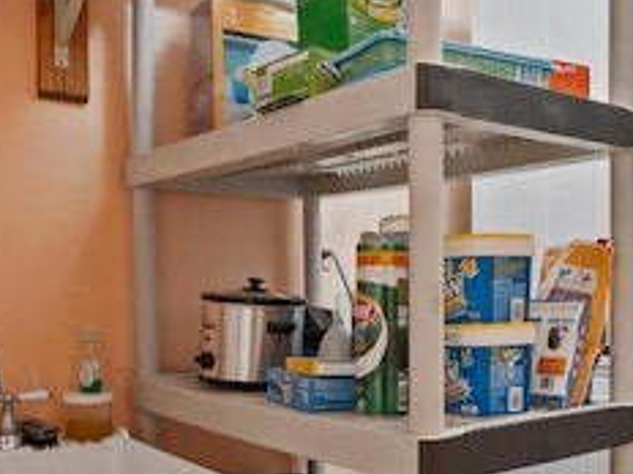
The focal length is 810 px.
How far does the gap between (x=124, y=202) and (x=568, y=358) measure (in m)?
0.97

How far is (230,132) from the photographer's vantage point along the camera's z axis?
4.34 ft

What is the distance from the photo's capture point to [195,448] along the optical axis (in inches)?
69.4

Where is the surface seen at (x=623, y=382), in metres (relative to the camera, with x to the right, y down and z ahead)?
(0.47, 0.22, 1.18)

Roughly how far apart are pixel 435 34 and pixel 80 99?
0.90 m

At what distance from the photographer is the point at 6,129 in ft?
5.18

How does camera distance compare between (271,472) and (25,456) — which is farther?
(271,472)

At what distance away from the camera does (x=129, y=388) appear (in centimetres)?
168

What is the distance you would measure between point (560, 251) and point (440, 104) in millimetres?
462

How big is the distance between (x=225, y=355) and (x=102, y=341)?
1.09 feet

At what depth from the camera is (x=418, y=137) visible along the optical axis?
0.95m

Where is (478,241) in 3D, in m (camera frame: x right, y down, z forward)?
(0.23, 0.01, 1.12)

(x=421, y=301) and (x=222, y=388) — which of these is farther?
(x=222, y=388)

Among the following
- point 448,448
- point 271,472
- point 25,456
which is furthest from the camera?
point 271,472

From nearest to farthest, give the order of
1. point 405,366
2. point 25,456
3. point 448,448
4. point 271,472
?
1. point 448,448
2. point 405,366
3. point 25,456
4. point 271,472

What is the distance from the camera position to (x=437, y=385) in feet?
3.18

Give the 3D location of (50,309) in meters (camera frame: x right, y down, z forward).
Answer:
(-0.49, 0.14, 1.61)

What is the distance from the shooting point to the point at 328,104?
3.56ft

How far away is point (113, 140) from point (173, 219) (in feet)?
0.66

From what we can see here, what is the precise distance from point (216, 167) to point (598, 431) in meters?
0.74

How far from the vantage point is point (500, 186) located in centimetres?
198

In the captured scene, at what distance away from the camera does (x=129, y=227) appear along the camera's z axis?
1.71 metres

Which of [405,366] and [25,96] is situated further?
[25,96]
